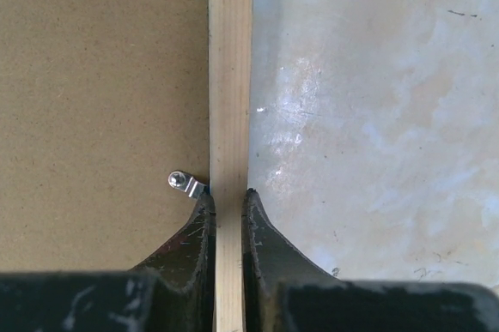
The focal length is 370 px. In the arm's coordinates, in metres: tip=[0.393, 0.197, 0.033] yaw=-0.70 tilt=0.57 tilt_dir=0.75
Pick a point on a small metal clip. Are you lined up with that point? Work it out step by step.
Small metal clip: pixel (182, 180)
Where the gripper would land: (230, 186)
Error right in the image: about -0.020 m
Error up in the image: about 0.004 m
Image right, in the arm's axes = (cos(yaw), sin(yaw)) = (cos(-0.70), sin(-0.70)) = (0.765, -0.644)
Image up, in the arm's axes = (-sin(yaw), cos(yaw)) = (0.644, 0.765)
Move = error right * image right + error up * image up = -0.020 * (0.765, -0.644) + 0.004 * (0.644, 0.765) = (-0.013, 0.016) m
New position = tip + move = (0.393, 0.197) + (-0.013, 0.016) = (0.380, 0.213) m
Distance to move = sqrt((-0.013)^2 + 0.016^2) = 0.021 m
Lined up (within 0.02 m)? 0.021 >= 0.02, so no
